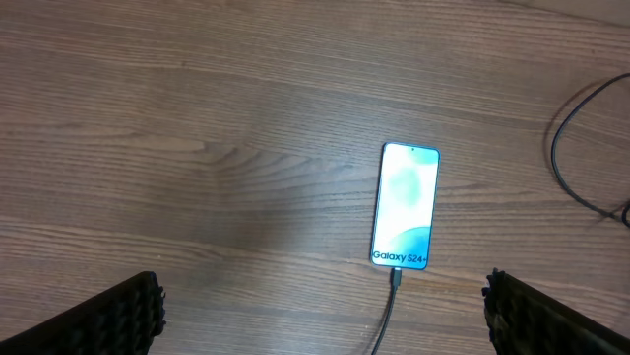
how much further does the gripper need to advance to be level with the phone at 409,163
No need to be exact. 31 cm
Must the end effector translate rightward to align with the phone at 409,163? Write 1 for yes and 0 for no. 1
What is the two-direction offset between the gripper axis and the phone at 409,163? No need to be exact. 12 cm to the right and 9 cm down
